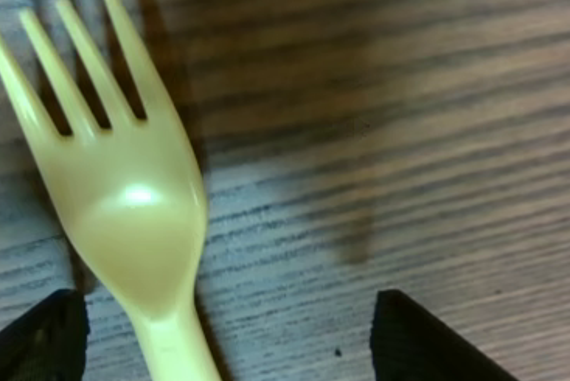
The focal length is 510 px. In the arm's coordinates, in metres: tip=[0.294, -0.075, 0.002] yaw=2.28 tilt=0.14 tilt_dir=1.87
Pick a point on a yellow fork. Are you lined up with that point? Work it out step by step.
Yellow fork: pixel (120, 170)
Spot straight below the gripper: (214, 283)
Gap right in the picture ≈ -0.016 m
Gap up in the picture ≈ 0.032 m
Picture right, in the arm's axes = (cos(yaw), sin(yaw)) = (cos(2.28), sin(2.28)) = (-0.651, 0.759)
Picture up, in the arm's axes = (-sin(yaw), cos(yaw)) = (-0.759, -0.651)
Move = gap right × picture right + gap up × picture up = -0.016 × (-0.651, 0.759) + 0.032 × (-0.759, -0.651) = (-0.014, -0.033) m
Goal = tip + move = (0.294, -0.075) + (-0.014, -0.033) = (0.280, -0.108) m
Length of the move = √((-0.014)² + (-0.033)²) = 0.036 m
Lined up (within 0.02 m)? 0.036 ≥ 0.02, so no
